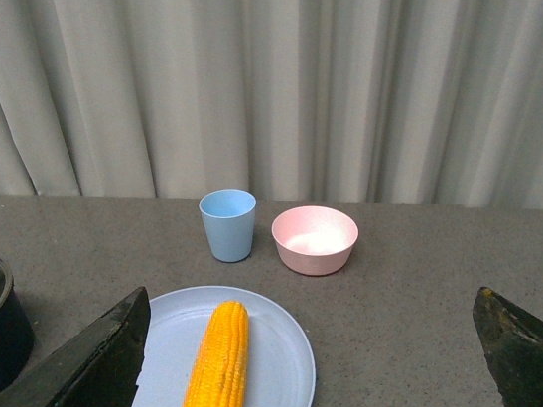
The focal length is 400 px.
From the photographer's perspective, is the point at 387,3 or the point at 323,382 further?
the point at 387,3

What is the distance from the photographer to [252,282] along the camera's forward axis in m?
0.522

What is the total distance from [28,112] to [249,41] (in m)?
0.378

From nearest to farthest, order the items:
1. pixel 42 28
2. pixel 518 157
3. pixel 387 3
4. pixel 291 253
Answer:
pixel 291 253 → pixel 387 3 → pixel 42 28 → pixel 518 157

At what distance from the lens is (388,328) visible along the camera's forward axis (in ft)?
1.474

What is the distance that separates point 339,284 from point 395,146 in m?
0.295

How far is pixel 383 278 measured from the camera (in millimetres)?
523

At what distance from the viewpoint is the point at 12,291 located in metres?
0.400

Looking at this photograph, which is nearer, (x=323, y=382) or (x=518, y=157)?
(x=323, y=382)

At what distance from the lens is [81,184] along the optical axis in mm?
745

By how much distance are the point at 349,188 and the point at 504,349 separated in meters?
0.635

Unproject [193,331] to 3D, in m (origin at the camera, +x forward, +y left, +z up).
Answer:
(0.439, 0.088, -0.143)

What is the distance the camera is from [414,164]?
2.222ft

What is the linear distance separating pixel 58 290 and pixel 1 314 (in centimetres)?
14.1

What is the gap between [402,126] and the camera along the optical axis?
663 mm

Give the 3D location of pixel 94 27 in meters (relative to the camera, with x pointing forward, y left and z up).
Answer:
(0.575, 0.258, 0.257)

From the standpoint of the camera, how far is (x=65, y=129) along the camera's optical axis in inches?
27.23

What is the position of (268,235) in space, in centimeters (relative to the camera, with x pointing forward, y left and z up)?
(61.8, 0.5, -5.1)

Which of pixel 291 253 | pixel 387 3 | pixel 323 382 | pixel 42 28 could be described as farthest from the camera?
pixel 42 28

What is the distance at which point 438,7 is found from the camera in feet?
1.838

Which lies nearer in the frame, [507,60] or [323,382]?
[323,382]

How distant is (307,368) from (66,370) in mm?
344

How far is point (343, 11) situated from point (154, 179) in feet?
1.405
